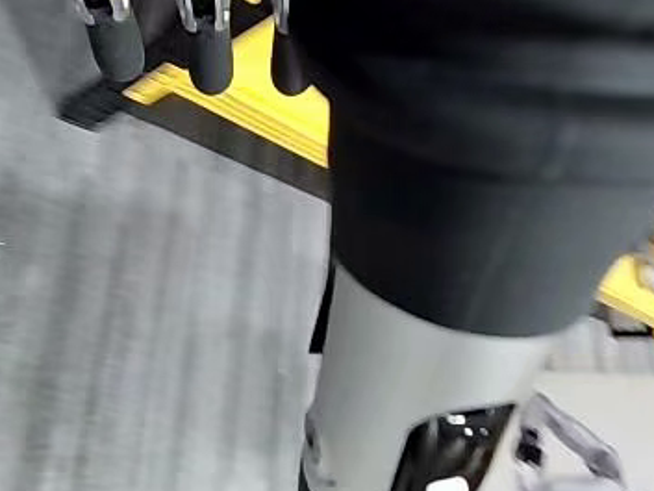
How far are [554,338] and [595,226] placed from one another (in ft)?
0.103

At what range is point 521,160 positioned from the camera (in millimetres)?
59

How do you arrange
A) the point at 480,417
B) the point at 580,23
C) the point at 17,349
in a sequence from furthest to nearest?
1. the point at 17,349
2. the point at 480,417
3. the point at 580,23

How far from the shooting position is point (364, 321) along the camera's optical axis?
0.312 feet

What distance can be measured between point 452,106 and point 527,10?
1.1cm

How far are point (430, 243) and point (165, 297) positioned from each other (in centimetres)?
65.6

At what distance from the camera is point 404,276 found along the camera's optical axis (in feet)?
0.247

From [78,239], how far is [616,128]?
0.635 metres

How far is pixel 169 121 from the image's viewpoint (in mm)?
714

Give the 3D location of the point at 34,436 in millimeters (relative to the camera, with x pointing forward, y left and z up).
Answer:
(550, 295, -192)

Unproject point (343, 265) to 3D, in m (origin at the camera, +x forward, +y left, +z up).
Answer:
(0.087, -0.003, -0.003)

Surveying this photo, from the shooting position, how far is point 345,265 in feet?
0.282

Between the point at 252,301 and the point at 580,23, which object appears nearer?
the point at 580,23

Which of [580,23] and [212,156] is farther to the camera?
[212,156]

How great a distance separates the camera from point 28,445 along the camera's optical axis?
546mm

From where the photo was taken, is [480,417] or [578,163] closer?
[578,163]

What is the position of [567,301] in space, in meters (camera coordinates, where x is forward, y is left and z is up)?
(0.080, -0.033, -0.007)

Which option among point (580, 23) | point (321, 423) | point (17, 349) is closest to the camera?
point (580, 23)

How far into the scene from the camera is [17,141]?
0.567 m

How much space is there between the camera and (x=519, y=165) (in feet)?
0.194

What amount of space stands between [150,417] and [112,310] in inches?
5.35

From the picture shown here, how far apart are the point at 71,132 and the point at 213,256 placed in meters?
0.240

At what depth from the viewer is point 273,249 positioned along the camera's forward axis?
0.821 metres
